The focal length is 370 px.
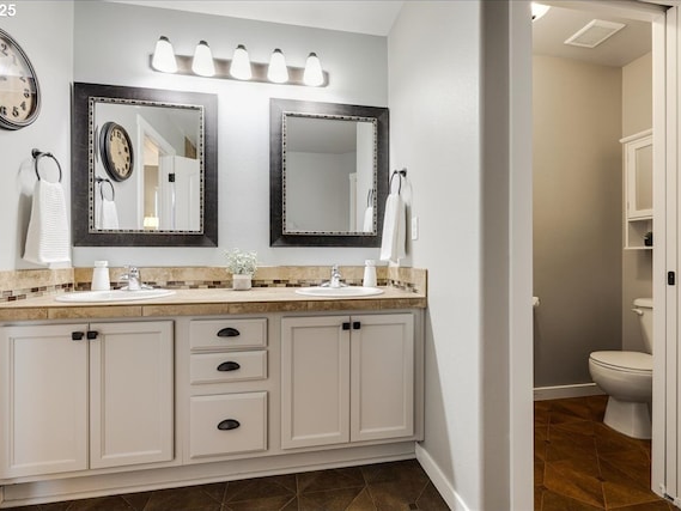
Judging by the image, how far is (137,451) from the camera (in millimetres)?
1570

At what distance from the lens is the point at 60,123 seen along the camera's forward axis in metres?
1.94

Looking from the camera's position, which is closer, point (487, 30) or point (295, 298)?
point (487, 30)

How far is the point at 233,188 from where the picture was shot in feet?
7.23

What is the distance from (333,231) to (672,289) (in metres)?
1.62

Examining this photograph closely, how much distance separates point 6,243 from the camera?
1616mm

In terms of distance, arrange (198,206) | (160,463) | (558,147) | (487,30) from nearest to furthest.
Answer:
(487,30), (160,463), (198,206), (558,147)

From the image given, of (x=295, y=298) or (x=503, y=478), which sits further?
(x=295, y=298)

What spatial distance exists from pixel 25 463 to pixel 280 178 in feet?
5.69

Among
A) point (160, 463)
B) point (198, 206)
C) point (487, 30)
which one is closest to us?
point (487, 30)

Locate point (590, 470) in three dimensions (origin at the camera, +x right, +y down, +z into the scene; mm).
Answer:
(1185, 1020, 1748)

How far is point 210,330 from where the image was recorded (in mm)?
1622

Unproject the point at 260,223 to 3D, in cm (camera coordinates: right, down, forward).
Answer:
(-48, -19, 223)

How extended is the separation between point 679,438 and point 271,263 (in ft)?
6.69

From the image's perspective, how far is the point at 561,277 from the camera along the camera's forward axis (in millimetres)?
2589

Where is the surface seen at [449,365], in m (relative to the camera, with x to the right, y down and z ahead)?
(0.46, 0.47, 1.57)

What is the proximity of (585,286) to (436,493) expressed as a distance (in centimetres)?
186

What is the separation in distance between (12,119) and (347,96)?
167 cm

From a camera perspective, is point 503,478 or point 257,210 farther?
point 257,210

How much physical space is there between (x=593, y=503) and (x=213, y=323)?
175 centimetres

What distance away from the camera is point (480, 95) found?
51.9 inches

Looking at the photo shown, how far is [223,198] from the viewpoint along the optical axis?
219cm

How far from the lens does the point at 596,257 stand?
2.63 meters
